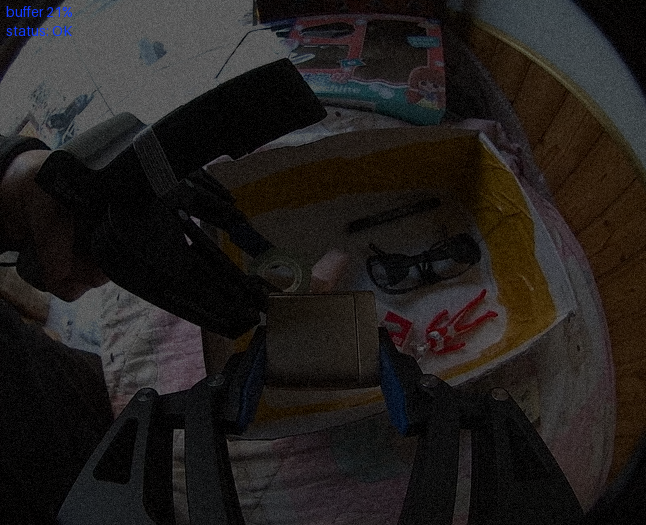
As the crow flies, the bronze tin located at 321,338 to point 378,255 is 186 mm.
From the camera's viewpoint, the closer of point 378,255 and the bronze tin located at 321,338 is the bronze tin located at 321,338.
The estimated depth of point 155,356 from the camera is 251 mm.
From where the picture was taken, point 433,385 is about 71 mm away.
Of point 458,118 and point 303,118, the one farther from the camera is point 458,118.
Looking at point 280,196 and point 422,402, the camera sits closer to point 422,402.
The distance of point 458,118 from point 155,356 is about 664 mm.
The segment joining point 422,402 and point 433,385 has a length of 7 mm.
